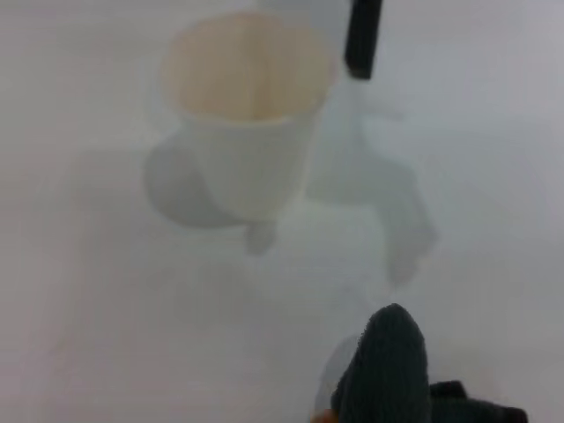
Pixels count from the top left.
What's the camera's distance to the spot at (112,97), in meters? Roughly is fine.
~0.31 m
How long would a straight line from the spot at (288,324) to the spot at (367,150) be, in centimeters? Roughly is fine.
~11 cm
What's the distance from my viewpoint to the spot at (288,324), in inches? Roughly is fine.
~9 in
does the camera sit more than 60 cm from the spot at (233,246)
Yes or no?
no
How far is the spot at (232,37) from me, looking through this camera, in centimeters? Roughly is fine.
~24 cm
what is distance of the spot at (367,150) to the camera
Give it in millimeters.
~295 mm
